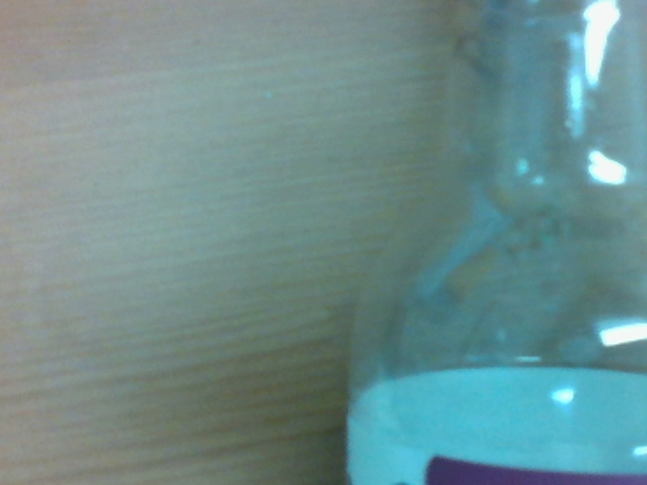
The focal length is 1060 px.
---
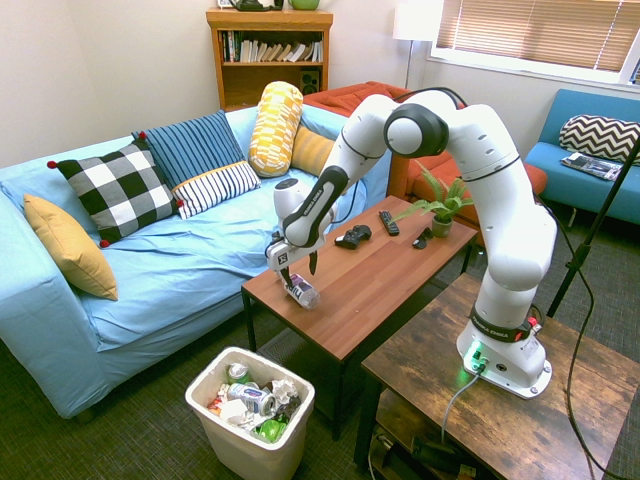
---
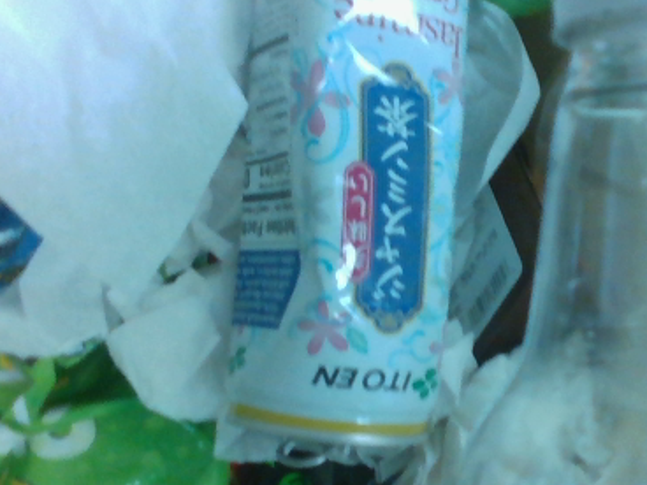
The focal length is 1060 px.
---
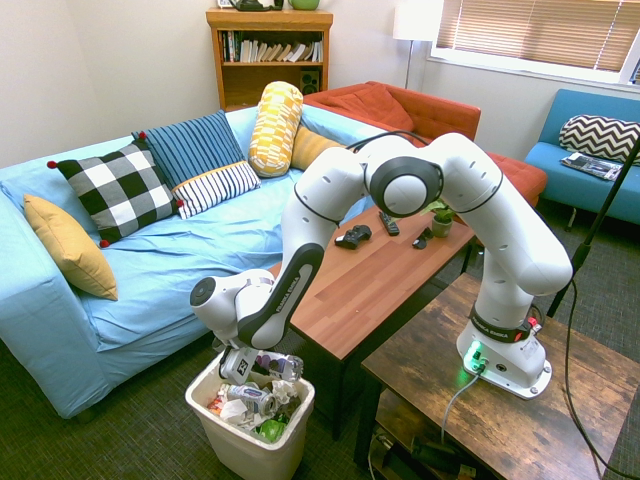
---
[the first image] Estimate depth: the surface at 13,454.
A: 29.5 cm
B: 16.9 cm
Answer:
B
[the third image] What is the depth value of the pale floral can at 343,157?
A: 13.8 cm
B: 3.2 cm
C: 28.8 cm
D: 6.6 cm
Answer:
C
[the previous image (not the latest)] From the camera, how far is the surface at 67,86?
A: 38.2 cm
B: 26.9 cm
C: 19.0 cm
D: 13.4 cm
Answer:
B
